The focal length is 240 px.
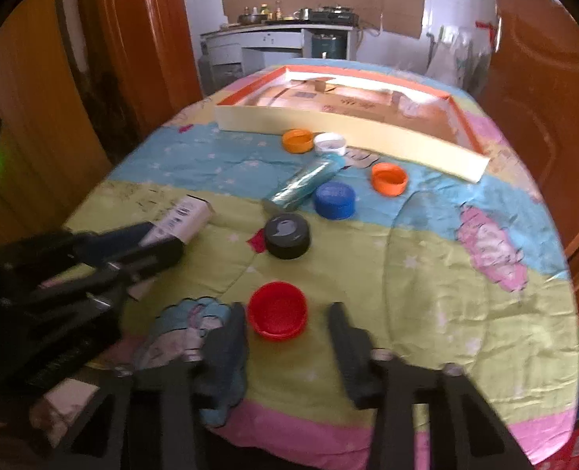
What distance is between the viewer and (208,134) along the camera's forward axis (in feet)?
0.858

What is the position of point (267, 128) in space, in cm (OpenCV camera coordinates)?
(-2.4, -11.6, 24.6)

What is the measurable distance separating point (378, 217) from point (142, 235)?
0.164m

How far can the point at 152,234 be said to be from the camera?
14.2 centimetres

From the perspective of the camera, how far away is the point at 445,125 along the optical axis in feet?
0.876

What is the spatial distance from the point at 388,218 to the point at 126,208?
22.5 cm

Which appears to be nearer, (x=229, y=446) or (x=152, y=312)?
(x=229, y=446)

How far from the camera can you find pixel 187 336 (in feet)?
0.392

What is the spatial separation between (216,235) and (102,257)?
81 millimetres

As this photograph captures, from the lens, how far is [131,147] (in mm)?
271

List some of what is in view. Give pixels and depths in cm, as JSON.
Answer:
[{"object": "red cap", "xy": [277, 315], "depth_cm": 12.1}]

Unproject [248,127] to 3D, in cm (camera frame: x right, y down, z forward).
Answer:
(-4.6, -12.2, 25.2)

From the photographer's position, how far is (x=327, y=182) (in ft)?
0.576

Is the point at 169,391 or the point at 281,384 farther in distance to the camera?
the point at 281,384

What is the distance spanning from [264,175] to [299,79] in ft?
0.988

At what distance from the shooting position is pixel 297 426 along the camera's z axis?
88 mm

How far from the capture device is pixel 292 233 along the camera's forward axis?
147 millimetres

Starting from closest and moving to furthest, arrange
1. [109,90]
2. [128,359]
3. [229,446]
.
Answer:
1. [229,446]
2. [128,359]
3. [109,90]
